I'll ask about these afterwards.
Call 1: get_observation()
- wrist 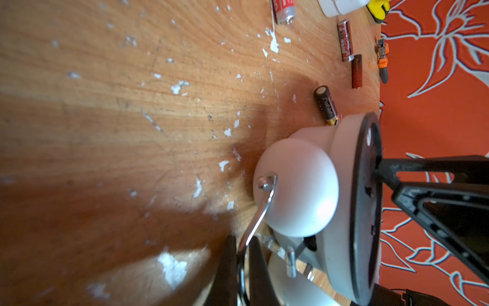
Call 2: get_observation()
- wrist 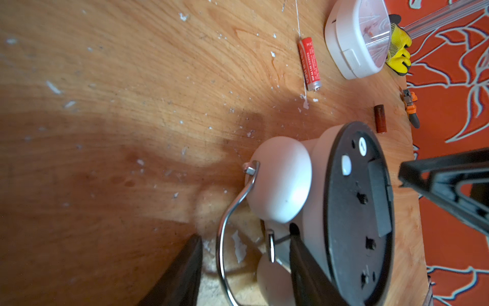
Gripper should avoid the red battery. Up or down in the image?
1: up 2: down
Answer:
2
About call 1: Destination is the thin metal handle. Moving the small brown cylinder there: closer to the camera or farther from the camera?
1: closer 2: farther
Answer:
1
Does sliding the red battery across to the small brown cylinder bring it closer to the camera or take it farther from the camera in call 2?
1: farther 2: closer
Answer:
1
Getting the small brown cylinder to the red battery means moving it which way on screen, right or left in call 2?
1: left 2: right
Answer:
1
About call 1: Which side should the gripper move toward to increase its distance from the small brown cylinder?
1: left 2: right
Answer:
1
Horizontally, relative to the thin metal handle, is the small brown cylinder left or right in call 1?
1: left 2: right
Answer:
2
